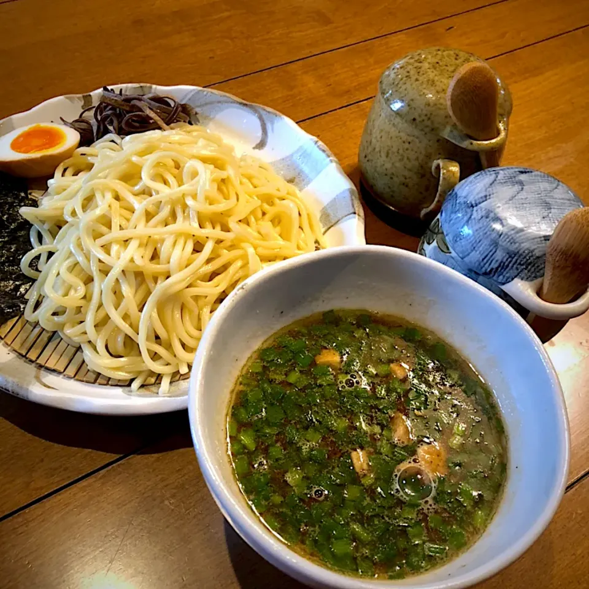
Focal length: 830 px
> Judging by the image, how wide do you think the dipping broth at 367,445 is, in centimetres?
Roughly 12.1 cm.
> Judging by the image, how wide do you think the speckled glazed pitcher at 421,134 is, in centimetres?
Roughly 9.1 cm.
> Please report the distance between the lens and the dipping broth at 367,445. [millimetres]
Roughly 347 mm.
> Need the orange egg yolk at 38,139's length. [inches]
Roughly 1.3 in.
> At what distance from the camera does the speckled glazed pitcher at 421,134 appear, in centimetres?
Roughly 43.9 cm.
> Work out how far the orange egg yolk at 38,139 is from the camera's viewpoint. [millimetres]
Roughly 490 mm.
